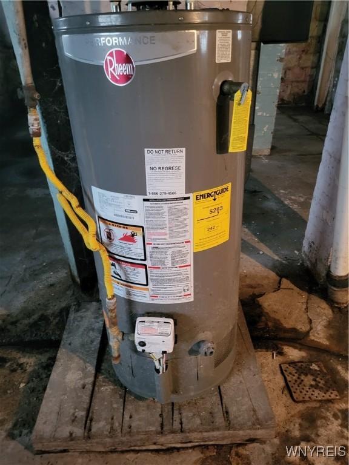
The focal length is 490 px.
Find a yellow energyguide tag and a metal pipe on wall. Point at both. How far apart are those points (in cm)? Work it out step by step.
Yellow energyguide tag: at (211, 217), depth ≈ 140.3 cm
Metal pipe on wall: at (342, 230), depth ≈ 205.8 cm
Gap across the image ≈ 60.0 cm
Depth gap = 205.8 − 140.3 = 65.5 cm
Distance = √(gap across the image² + depth gap²) = √(60.0² + 65.5²) = 88.8 cm
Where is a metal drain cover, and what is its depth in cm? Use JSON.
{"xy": [309, 381], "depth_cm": 184.1}
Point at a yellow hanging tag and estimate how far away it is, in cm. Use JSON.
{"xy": [240, 122], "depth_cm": 131.5}
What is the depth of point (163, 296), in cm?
147.6
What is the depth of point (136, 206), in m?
1.36
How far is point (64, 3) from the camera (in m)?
1.62
